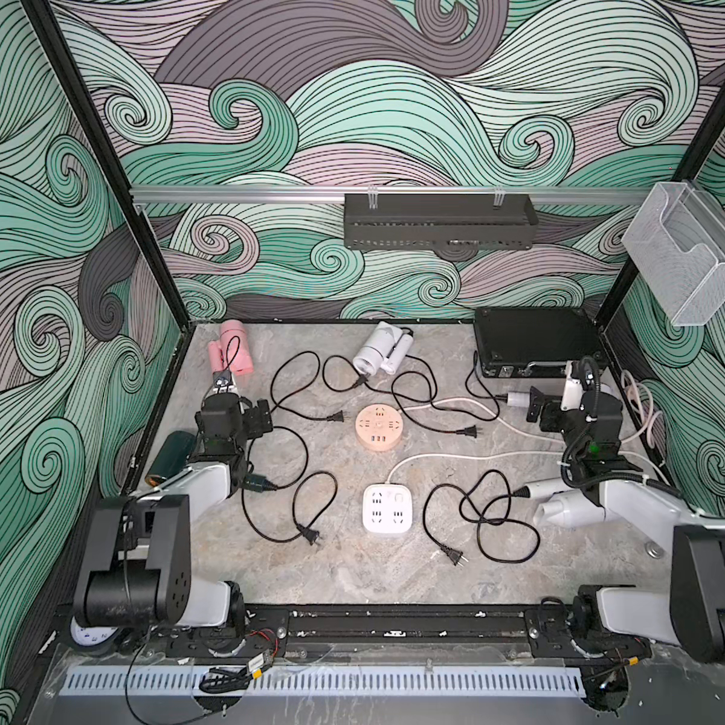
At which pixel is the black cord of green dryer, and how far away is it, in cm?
(309, 534), 84.6 cm
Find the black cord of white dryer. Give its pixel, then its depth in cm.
(466, 431), 99.4 cm
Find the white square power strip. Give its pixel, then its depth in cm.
(388, 509), 86.8 cm
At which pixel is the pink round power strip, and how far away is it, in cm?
(379, 427), 98.6 cm
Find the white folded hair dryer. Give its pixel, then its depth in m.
(388, 348), 1.127 m
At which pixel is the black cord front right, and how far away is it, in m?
(524, 493), 0.887 m
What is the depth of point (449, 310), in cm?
124.0
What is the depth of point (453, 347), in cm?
118.1
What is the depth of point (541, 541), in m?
0.844
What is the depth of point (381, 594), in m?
0.792
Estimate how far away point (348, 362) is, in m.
1.126
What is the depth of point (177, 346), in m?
1.249
